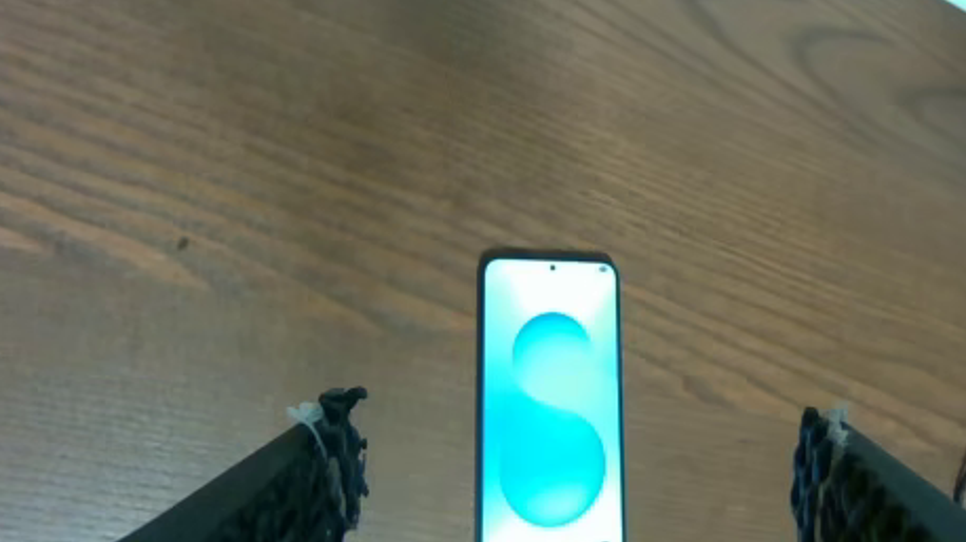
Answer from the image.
**Question:** My fingers vs the phone: how far apart, left to right? Give it in centimeters.
**Answer:** Looks like 1.8 cm left.

**Question:** In the direction the gripper is pointing, how far off is the phone? Give it in centimeters.
**Answer:** Roughly 19.1 cm ahead of the tips.

